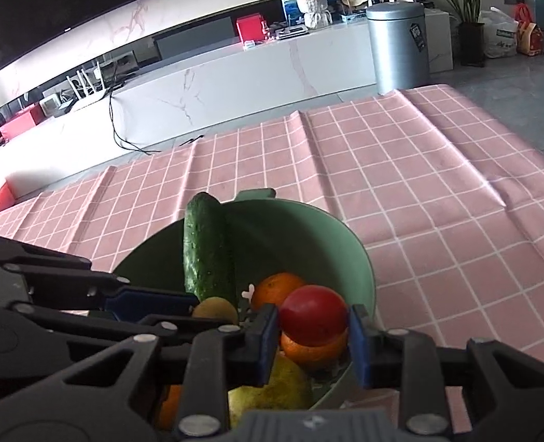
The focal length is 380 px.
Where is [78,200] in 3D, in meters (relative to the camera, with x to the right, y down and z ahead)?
(-0.327, -0.034, 0.597)

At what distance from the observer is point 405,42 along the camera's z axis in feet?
4.494

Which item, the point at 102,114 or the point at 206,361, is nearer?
the point at 206,361

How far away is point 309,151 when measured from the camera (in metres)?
0.497

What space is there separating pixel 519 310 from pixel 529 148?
25.0cm

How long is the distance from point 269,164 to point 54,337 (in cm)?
42.0

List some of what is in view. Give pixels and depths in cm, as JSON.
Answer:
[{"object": "red tomato", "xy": [314, 315], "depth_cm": 13.1}, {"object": "steel bin", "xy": [396, 44], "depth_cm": 138.7}, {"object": "white TV console", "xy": [217, 83], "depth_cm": 167.5}]

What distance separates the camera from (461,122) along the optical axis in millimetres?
472

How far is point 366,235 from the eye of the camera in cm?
35.4

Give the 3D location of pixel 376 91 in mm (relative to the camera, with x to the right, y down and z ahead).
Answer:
(464, -587, 1646)

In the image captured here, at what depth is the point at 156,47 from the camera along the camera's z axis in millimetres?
1806

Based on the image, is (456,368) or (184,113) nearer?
(456,368)

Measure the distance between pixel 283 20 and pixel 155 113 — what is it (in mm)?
777

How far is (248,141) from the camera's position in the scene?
58.1cm

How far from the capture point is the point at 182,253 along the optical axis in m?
0.306

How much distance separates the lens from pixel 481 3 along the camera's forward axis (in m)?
1.688

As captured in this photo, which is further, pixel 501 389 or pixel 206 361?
pixel 206 361

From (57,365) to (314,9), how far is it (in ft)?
6.069
